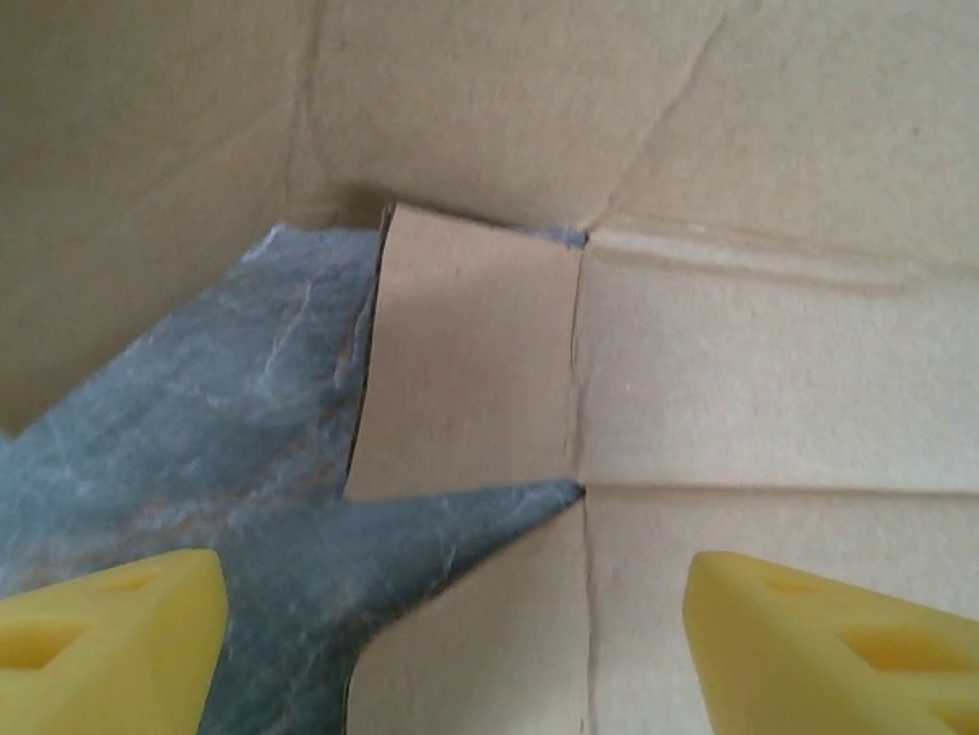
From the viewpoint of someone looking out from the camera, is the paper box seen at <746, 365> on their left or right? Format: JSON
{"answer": "right"}

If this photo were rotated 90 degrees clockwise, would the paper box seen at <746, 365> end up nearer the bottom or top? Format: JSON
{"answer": "bottom"}

